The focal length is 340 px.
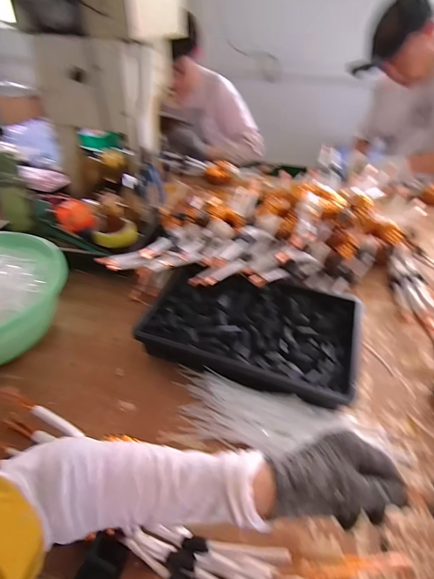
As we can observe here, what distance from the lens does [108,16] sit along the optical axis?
0.693 meters

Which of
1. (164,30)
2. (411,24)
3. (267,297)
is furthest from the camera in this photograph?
(411,24)

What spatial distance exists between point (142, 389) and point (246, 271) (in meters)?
0.295

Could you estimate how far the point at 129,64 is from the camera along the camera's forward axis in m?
0.754

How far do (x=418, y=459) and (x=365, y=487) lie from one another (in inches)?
10.48

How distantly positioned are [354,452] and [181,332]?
35.2cm

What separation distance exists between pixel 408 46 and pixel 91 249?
1.112 meters

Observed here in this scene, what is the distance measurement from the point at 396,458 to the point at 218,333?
32.3cm

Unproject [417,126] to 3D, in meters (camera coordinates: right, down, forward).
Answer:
(0.708, -0.577, 1.185)

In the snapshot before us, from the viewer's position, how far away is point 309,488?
273 millimetres

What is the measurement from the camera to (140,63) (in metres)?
0.773

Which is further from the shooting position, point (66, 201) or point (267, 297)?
point (66, 201)

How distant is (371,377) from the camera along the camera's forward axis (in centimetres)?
58.6

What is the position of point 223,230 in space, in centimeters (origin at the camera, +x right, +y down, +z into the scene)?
(1.5, -13.9, 78.3)

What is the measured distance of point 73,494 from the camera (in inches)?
11.09

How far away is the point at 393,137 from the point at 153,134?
0.957 meters

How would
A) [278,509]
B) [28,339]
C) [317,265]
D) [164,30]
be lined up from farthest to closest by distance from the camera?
[164,30]
[317,265]
[28,339]
[278,509]

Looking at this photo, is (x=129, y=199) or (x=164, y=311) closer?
(x=164, y=311)

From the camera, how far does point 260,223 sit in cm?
76.0

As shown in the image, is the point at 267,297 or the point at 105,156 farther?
the point at 105,156

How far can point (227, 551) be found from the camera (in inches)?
13.53

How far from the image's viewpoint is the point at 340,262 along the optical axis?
73.7 centimetres

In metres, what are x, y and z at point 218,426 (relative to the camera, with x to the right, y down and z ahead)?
(0.002, 0.205, 0.504)
